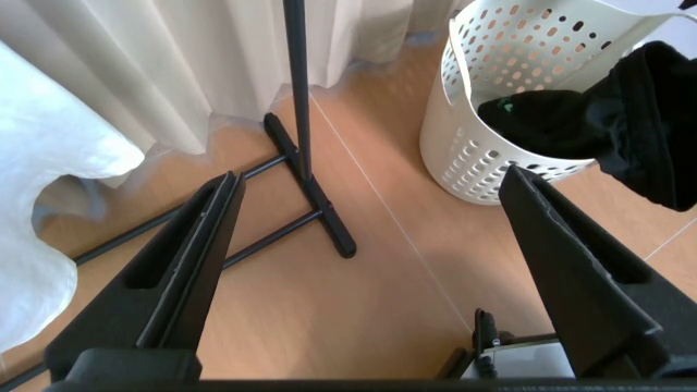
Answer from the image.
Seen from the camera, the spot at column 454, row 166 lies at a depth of 726 millimetres.
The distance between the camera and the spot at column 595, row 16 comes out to 700 millimetres.
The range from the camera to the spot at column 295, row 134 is 908 millimetres.
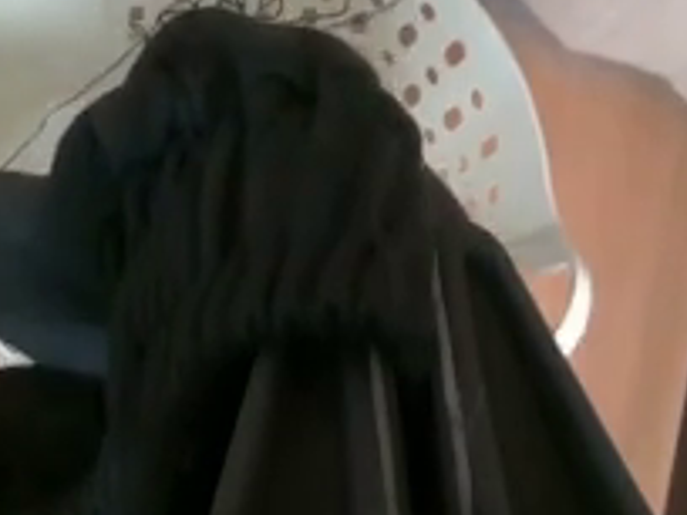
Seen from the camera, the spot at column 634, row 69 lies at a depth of 1128 millimetres.
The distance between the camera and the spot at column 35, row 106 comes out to 892 millimetres.
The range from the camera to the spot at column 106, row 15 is 841 millimetres.
